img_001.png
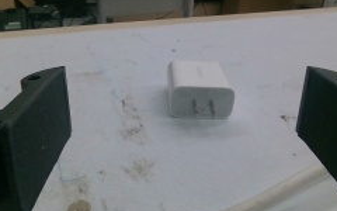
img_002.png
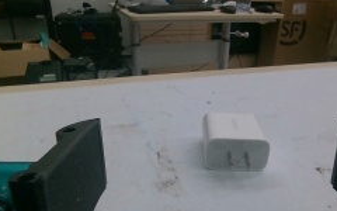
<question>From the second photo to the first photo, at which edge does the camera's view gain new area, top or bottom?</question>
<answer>bottom</answer>
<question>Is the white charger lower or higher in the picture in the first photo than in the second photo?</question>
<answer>higher</answer>
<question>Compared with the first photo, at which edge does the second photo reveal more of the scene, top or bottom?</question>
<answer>top</answer>
